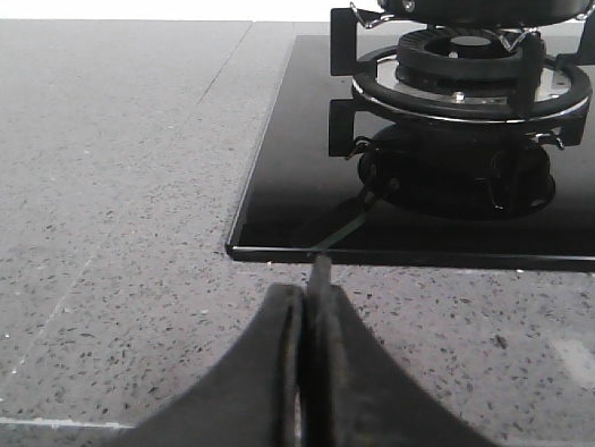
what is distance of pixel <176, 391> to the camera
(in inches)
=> about 7.2 in
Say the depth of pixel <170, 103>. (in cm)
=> about 42.6 cm
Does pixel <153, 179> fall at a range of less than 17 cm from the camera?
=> no
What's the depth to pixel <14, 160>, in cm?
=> about 34.0 cm
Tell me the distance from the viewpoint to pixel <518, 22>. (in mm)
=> about 327 mm
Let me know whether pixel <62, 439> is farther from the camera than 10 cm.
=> yes
